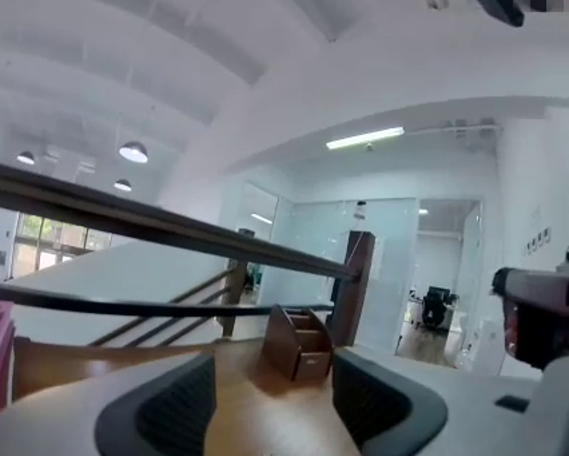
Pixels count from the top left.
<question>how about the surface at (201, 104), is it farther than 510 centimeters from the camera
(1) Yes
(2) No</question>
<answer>(2) No</answer>
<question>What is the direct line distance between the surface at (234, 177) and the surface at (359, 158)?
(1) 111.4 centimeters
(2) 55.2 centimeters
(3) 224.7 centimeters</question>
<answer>(3) 224.7 centimeters</answer>
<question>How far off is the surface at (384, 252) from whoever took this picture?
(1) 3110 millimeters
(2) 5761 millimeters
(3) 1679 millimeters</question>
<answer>(1) 3110 millimeters</answer>
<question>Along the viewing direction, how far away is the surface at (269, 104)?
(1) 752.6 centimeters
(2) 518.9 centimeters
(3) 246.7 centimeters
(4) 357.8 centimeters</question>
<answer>(3) 246.7 centimeters</answer>
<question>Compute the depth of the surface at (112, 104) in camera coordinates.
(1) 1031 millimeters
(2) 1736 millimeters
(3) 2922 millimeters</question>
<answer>(3) 2922 millimeters</answer>
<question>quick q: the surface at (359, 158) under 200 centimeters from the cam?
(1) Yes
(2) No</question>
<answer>(2) No</answer>
